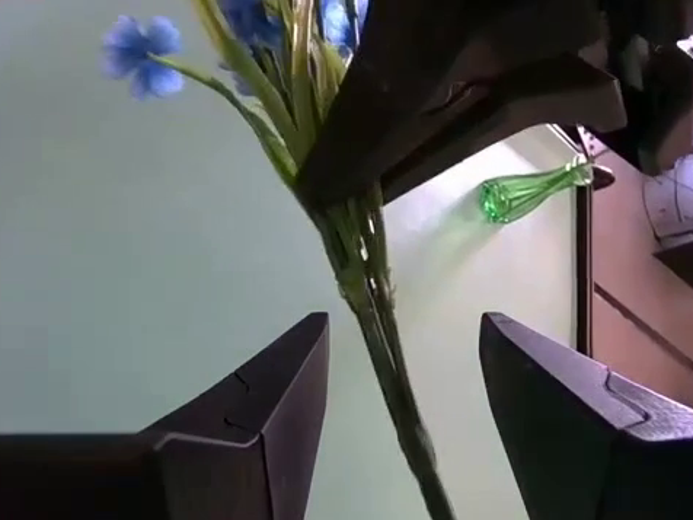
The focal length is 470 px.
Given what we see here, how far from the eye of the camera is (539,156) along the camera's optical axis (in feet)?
2.395

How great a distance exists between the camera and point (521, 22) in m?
0.094

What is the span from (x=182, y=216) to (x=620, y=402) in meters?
0.363

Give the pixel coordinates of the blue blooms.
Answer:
(141, 41)

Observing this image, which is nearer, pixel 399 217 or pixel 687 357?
pixel 399 217

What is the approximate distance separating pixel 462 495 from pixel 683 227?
11.313 feet

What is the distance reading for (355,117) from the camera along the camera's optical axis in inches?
4.81

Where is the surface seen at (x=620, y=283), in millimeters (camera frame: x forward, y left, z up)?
(2641, -1592, -135)

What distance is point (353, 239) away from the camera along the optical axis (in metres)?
0.133

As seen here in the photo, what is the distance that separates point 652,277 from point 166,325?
332.0 cm

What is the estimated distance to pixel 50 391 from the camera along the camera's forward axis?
30.7 cm

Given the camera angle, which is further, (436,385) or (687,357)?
(687,357)

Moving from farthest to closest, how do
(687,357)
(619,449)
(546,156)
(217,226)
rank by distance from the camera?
(687,357)
(546,156)
(217,226)
(619,449)

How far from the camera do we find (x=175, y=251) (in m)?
0.372

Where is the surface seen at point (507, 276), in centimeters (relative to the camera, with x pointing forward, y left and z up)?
(61.6, -21.4, -2.1)

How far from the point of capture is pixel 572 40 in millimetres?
100

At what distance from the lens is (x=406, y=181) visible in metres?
0.135

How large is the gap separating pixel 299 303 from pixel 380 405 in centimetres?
12.7
